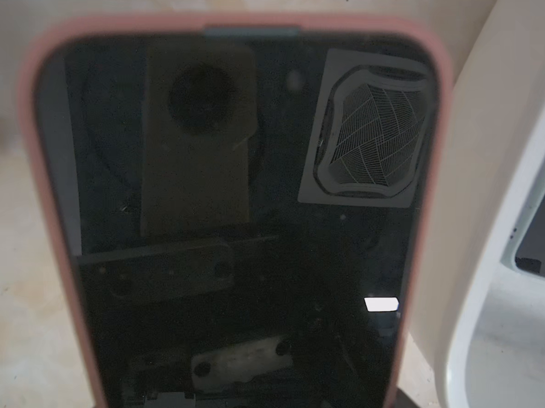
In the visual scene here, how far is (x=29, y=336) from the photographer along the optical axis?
0.495 feet

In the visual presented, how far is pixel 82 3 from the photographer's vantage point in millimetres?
129

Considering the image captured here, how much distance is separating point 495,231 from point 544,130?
0.034 metres

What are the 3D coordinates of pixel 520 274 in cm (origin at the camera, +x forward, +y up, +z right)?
(21.7, -4.4, 16.0)

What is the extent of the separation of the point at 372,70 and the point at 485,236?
83mm

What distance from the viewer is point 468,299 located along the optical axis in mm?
120

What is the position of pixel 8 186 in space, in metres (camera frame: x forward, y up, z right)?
(0.134, 0.008, -0.125)

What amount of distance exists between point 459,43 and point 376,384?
6.68 inches

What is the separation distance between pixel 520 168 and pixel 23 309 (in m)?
0.224

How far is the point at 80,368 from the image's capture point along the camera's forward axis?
16.2 centimetres

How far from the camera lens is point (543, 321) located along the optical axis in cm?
23.2

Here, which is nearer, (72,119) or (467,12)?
(72,119)

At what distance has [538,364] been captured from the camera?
23.7 cm

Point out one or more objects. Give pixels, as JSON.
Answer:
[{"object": "pink-cased phone", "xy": [233, 214]}]

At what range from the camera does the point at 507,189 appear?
114 mm

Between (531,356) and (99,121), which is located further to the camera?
(531,356)

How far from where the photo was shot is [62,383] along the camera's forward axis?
0.528 ft
